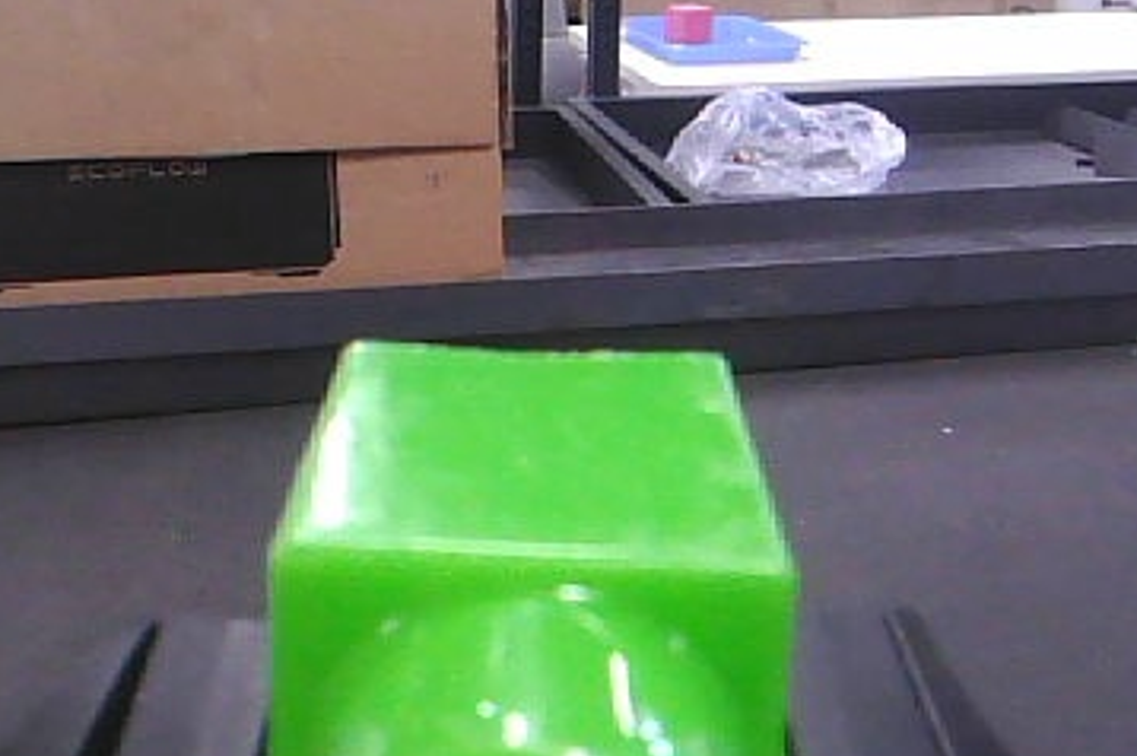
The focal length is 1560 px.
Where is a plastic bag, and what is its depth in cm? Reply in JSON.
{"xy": [757, 141], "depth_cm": 171.4}
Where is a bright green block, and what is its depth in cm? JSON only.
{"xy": [538, 576], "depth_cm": 8.8}
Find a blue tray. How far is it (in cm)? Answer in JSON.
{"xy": [741, 39], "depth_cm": 226.5}
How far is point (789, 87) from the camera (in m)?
2.071
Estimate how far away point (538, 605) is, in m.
0.088
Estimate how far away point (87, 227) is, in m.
0.926
